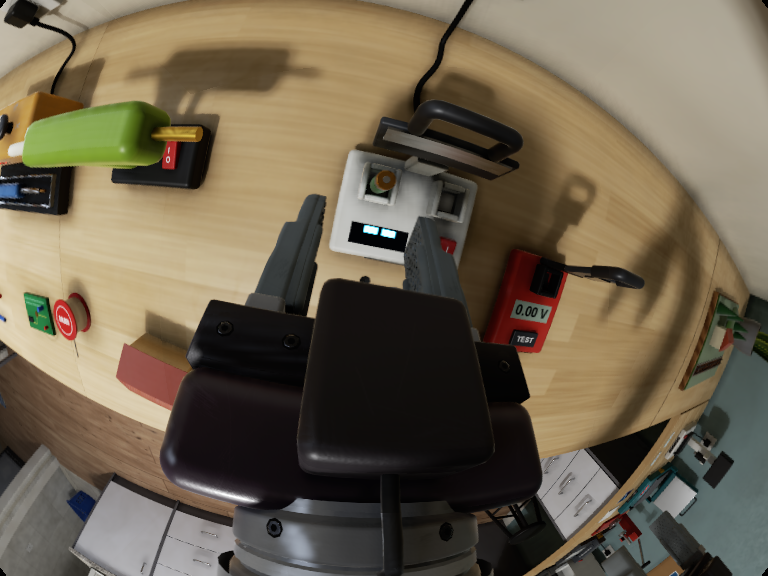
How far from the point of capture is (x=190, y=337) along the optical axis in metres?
0.259

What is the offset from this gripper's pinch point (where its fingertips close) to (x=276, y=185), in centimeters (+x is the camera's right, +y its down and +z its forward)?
(-8.7, -5.8, 7.9)

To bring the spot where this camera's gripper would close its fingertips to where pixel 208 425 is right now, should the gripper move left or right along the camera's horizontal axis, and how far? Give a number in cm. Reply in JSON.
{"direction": "left", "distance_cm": 2.7}

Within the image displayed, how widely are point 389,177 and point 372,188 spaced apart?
0.040m

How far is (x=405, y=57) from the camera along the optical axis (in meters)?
0.212

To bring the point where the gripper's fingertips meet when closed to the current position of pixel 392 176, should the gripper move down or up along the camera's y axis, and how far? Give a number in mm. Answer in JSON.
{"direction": "up", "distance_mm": 41}

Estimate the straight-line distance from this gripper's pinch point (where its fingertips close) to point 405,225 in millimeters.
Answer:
94

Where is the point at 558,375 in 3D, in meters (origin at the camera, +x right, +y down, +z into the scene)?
(0.251, 0.126, 0.345)

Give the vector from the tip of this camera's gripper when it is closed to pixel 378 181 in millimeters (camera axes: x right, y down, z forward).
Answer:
(5, -37, 27)

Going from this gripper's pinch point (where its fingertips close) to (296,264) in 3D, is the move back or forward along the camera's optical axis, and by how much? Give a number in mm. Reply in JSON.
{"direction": "back", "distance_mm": 54}

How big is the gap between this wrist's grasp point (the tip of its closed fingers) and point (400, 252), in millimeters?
96

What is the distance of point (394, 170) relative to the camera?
21.0 cm

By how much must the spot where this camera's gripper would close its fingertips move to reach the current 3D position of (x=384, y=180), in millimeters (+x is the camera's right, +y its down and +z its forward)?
(9, -37, 26)

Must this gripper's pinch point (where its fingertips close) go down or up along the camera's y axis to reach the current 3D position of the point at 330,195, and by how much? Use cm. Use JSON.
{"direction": "up", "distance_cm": 4.8}

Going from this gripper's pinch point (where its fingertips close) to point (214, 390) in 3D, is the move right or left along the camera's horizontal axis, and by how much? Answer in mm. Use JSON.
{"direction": "left", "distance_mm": 28}

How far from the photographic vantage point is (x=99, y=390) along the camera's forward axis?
25.8 cm

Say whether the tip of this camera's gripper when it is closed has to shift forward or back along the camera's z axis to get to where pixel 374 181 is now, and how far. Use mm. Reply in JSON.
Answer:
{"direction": "forward", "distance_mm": 38}

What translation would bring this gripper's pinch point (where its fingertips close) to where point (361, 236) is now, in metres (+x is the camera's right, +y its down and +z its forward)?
(-0.010, -0.010, 0.084)
